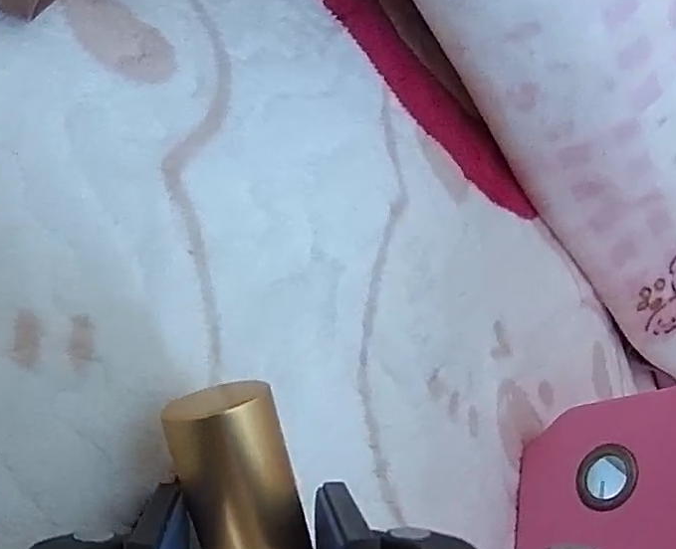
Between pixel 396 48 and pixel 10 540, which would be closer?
pixel 10 540

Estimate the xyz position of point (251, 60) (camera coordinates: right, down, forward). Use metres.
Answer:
(-0.025, -0.064, 0.215)

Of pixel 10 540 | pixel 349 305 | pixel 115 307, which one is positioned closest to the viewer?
pixel 10 540

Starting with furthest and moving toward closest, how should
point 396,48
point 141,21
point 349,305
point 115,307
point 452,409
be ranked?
point 396,48 → point 452,409 → point 349,305 → point 141,21 → point 115,307

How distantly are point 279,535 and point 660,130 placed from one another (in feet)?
0.825

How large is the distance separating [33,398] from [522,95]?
0.679 ft

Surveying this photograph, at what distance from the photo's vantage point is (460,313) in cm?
27.1

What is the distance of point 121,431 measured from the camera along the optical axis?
0.507ft

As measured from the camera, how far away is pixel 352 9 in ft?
0.851

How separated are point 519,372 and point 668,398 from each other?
2.61 inches

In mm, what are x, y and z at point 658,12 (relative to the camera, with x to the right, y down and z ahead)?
(121, -98, 248)

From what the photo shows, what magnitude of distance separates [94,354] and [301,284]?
0.070 metres

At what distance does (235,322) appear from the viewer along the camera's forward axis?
0.616ft

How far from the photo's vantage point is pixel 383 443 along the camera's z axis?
0.222 metres

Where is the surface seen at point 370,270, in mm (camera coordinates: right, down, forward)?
(10, -2, 235)

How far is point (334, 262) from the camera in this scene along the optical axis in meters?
0.222

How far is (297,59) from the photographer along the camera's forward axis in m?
0.231

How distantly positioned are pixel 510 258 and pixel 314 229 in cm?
12.1

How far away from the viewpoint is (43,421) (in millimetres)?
141

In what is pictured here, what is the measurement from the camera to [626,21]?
0.797 feet

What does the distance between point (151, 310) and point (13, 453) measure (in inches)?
1.92

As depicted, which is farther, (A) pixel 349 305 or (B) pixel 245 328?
(A) pixel 349 305

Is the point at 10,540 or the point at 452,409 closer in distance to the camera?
the point at 10,540
